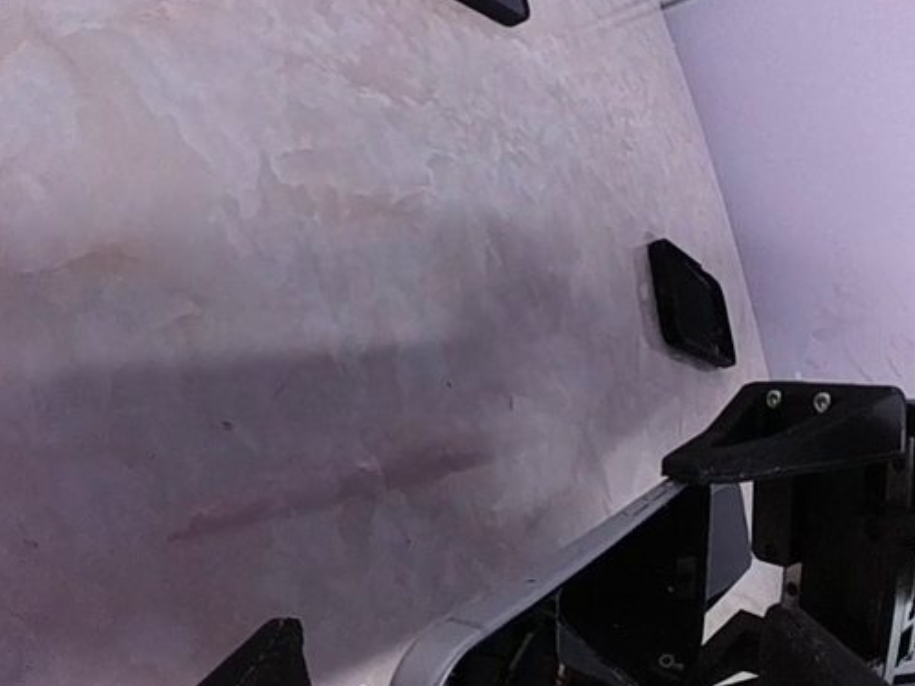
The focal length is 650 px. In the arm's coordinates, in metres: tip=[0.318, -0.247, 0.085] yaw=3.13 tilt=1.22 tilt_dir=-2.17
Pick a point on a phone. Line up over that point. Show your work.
Phone: at (554, 674)
Where the gripper would land: (527, 651)
Gap right in the image ≈ 0.013 m
Gap up in the image ≈ -0.005 m
Image right, in the arm's axes = (cos(yaw), sin(yaw)) = (cos(3.13), sin(3.13)) = (-1.000, 0.012)
Image up, in the arm's axes = (-sin(yaw), cos(yaw)) = (-0.012, -1.000)
Move = gap right × image right + gap up × image up = 0.013 × (-1.000, 0.012) + (-0.005) × (-0.012, -1.000) = (-0.013, 0.005) m
Target = tip + move = (0.318, -0.247) + (-0.013, 0.005) = (0.305, -0.242) m
Length of the move = √((-0.013)² + 0.005²) = 0.014 m
Already lined up (within 0.02 m)? 0.014 < 0.02, so yes
